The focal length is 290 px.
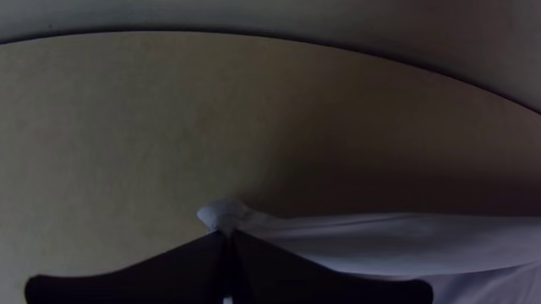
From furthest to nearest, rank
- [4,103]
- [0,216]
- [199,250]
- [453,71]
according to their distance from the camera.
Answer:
[453,71] → [4,103] → [0,216] → [199,250]

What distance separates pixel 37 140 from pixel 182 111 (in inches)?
4.26

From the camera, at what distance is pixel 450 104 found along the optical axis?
0.750 ft

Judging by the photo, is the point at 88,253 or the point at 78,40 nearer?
the point at 88,253

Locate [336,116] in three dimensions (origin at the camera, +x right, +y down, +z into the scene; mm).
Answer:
(46, -25, 199)

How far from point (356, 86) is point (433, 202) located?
0.348 feet

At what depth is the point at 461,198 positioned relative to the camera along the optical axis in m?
0.21

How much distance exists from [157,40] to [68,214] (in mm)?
137

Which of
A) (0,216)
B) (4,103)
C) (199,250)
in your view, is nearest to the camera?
(199,250)

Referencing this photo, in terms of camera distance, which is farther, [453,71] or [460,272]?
[453,71]

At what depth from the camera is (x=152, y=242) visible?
156 mm

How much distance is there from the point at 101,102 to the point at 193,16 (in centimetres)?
9.6

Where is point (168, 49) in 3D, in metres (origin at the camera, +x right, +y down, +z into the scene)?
(-0.070, -0.074, 0.190)

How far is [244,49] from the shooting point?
0.20 meters

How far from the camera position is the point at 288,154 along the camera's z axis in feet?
0.61

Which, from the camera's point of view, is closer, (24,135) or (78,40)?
(24,135)

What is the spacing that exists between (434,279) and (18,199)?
0.30 metres

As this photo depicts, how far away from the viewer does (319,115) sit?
0.20 m

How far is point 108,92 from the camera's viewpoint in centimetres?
17.4

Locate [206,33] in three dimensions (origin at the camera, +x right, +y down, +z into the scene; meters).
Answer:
(-0.045, -0.088, 0.199)

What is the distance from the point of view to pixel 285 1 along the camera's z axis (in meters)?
0.19

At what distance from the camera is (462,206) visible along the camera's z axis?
0.20m

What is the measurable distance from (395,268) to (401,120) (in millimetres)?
110
